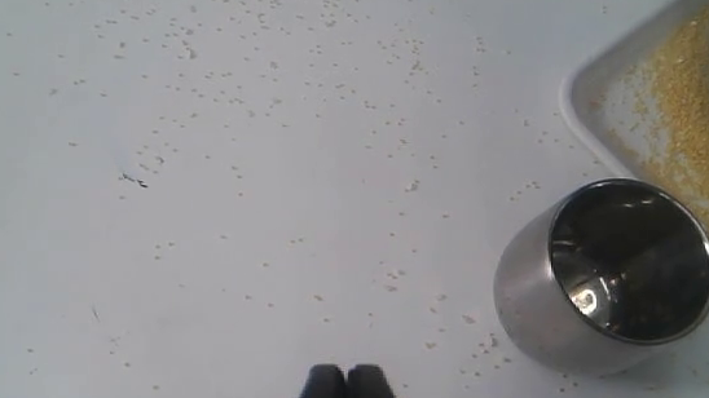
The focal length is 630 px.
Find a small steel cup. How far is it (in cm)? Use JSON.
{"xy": [606, 278], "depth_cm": 31.2}
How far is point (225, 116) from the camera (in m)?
0.351
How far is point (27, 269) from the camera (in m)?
0.311
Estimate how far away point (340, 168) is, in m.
0.345
